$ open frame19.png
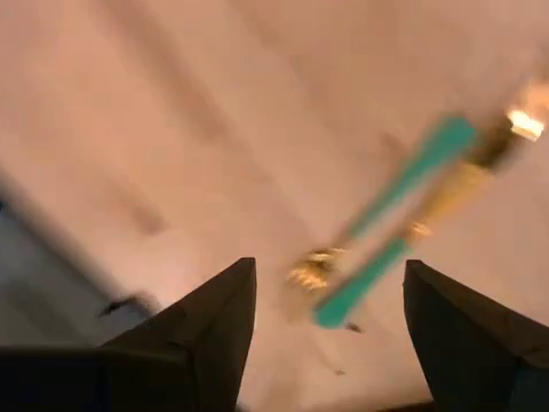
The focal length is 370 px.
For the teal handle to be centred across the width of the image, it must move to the left.
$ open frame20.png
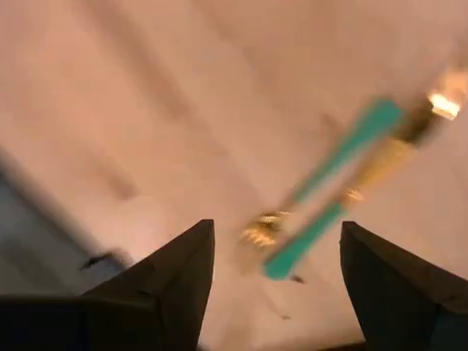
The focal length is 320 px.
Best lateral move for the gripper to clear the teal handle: left.
